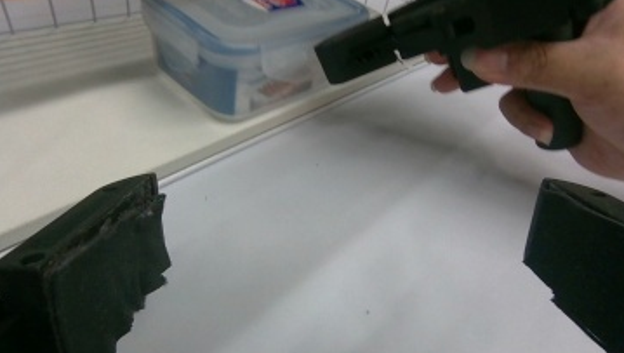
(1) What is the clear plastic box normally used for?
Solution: Storing food or small items
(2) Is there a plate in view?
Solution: No, there is no plate in view.
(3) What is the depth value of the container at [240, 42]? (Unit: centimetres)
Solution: Around 18.9 centimetres
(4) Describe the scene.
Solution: A hand at the upper right holds a black, gun-shaped object over a white surface. Behind it, a clear plastic container with a blue-edged lid sits on a pale ledge in front of a wire grid. Two dark gripper jaws with ragged edges show at the lower left and right.
